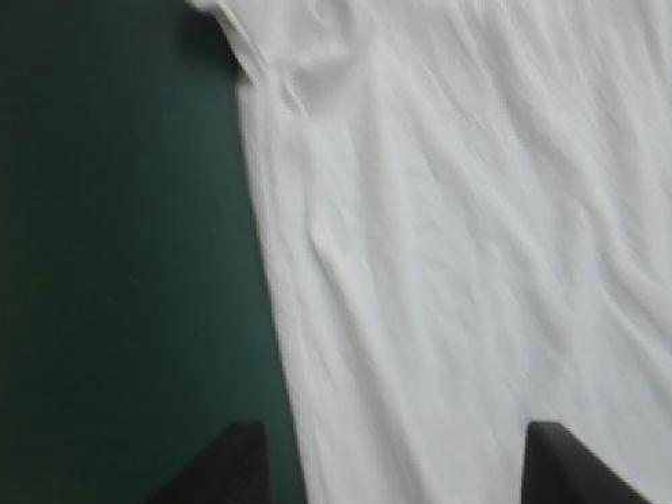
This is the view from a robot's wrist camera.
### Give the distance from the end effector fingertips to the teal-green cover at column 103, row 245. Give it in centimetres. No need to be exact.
23 cm

